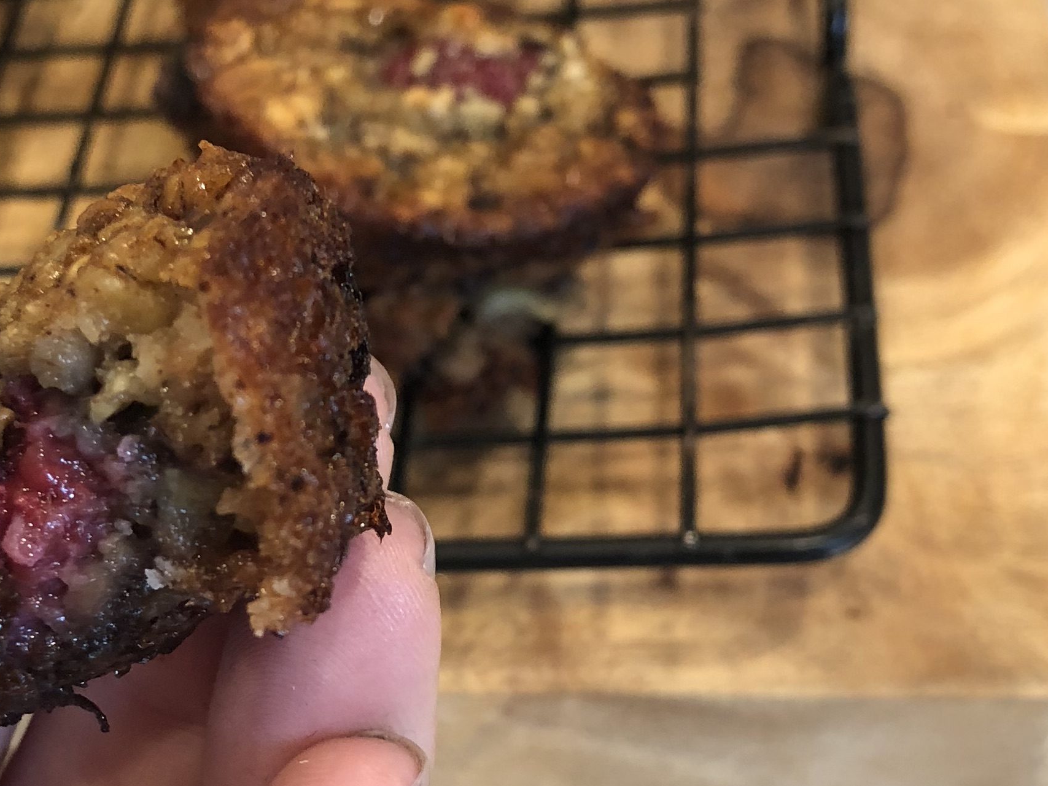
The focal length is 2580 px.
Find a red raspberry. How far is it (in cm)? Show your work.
Location: (462, 69)
Opposite edges: (385, 67), (534, 74)
Apparent span = √((534 - 385)² + (74 - 67)²) = 149 px
Real span ≈ 1.5 cm
Distance = focal length · real span / apparent span = 2580 · 1.5 / 149 = 26.0 cm
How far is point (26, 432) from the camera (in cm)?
17.7
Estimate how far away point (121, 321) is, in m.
0.176
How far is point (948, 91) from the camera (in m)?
0.280
